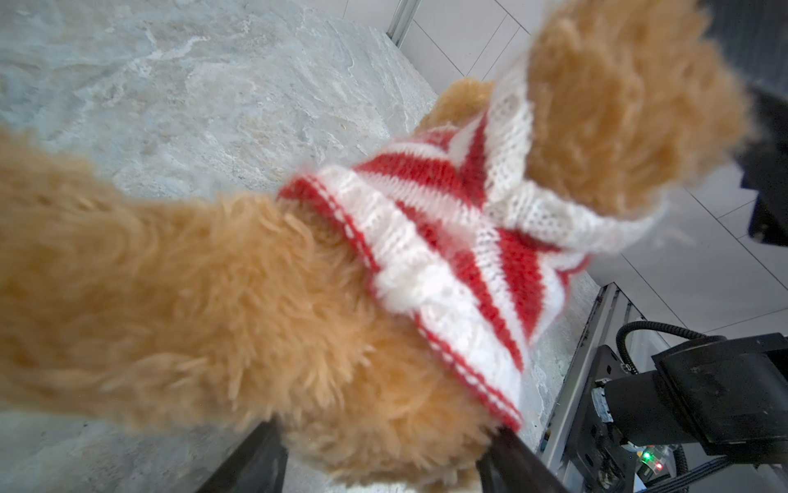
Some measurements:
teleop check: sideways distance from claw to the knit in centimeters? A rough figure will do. Roughly 2 centimetres right.
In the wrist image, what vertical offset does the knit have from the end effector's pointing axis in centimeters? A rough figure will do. Should be 6 centimetres up.
